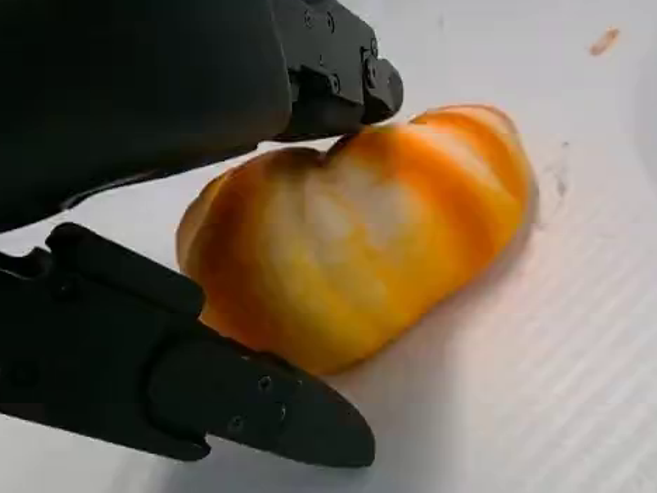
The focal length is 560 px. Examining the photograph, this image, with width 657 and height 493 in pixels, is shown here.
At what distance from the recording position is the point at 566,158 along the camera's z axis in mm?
178

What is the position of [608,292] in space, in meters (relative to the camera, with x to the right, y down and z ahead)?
(0.068, 0.011, 0.136)

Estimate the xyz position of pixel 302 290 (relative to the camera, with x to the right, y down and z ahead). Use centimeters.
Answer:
(-0.7, 1.1, 14.0)

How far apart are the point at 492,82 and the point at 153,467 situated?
19.3 centimetres

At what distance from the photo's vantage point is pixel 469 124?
0.161 metres

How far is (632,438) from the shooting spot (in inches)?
4.30

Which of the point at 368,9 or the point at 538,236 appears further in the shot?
the point at 368,9

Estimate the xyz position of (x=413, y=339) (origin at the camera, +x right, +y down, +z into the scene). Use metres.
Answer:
(0.023, 0.026, 0.153)

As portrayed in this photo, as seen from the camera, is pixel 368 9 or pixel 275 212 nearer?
pixel 275 212

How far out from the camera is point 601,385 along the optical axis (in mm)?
120

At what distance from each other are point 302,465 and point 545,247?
88mm

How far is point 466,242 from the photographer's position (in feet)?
0.487

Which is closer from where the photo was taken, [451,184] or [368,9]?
[451,184]

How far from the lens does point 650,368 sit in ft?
0.388

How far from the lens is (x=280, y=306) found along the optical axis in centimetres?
14.1

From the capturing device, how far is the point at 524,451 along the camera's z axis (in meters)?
0.117

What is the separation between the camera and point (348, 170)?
0.475 feet

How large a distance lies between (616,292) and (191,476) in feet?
0.402

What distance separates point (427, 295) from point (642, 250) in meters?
0.054

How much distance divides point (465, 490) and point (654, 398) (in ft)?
0.140

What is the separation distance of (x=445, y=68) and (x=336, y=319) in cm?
16.4
